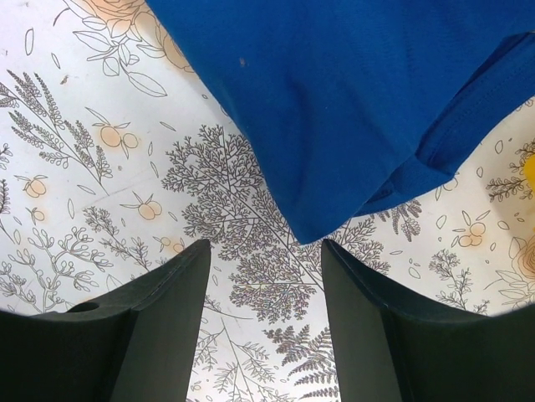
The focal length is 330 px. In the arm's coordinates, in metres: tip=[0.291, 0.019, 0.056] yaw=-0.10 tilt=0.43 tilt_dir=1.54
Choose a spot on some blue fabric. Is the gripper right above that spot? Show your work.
Blue fabric: at (361, 100)
Going straight down, the gripper lands at: (268, 203)
Gap right in the image ≈ 0.039 m
Gap up in the image ≈ 0.062 m
Image right, in the arm's axes = (cos(yaw), sin(yaw)) = (cos(-0.10), sin(-0.10)) = (0.995, -0.100)
Image up, in the arm's axes = (-sin(yaw), cos(yaw)) = (0.100, 0.995)
Move = gap right × image right + gap up × image up = 0.039 × (0.995, -0.100) + 0.062 × (0.100, 0.995) = (0.045, 0.058) m
New position = tip + move = (0.291, 0.019) + (0.045, 0.058) = (0.336, 0.077) m
Distance to move = √(0.045² + 0.058²) = 0.073 m
Lined up (within 0.02 m)? 0.073 ≥ 0.02, so no
